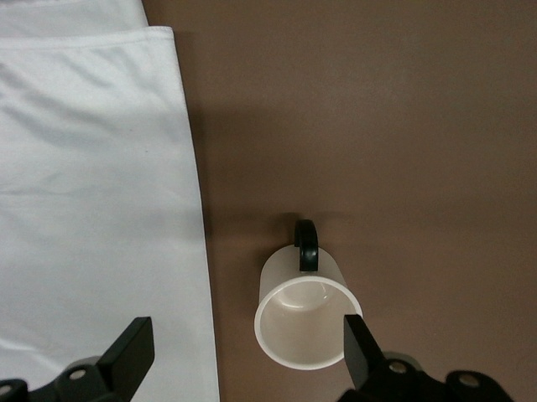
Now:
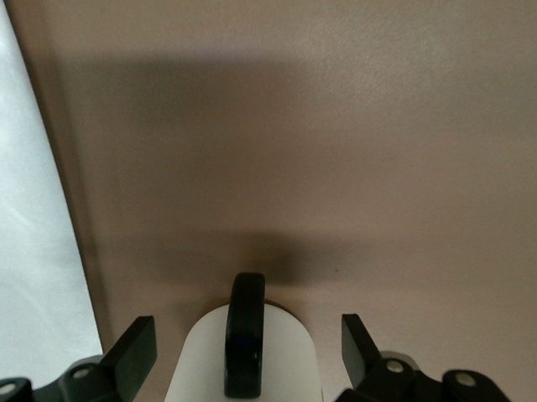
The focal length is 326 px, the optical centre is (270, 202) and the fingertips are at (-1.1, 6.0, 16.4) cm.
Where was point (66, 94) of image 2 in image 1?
[205, 128]
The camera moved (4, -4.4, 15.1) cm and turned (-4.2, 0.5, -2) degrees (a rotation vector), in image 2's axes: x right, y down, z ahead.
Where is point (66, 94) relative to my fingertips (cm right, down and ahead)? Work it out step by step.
Same point in image 1: (205, 128)
Lens distortion: small
Without the rotation = (205, 128) rotated by (4.2, -0.5, 2) degrees = (204, 100)
Disparity in x = 204 - 66 = 138 px
Pixels from centre = 204 - 270 = -66 px
Depth = (focal length × move right - pixels from centre × move ahead) / disparity = (326 × 4 - (-66) × 15.1) / 138 = (1304 - (-996.6)) / 138 = 2300.6 / 138 = 16.7 cm
Right of the camera ≈ -10.6 cm
Down from the camera ≈ -5.6 cm
From the fingertips = (right, down, depth) - fingertips = (-10.6, -5.6, 16.7) - (-1.1, 6.0, 16.4) = (-9.5, -11.6, 0.3) cm
Would closing now pinch that exact spot? no
